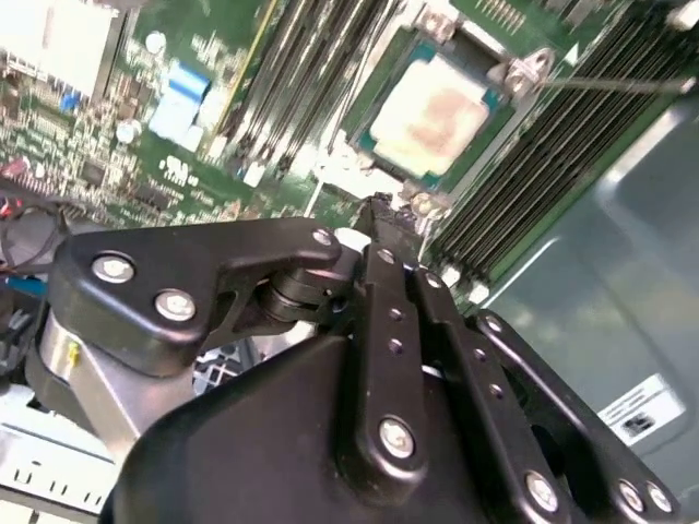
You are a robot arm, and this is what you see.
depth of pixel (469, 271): 236 mm
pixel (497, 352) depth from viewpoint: 111 mm
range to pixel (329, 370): 79 mm
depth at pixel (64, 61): 188 mm
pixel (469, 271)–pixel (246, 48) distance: 156 mm
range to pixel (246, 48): 190 mm
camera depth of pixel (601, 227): 203 mm
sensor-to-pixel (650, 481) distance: 87 mm
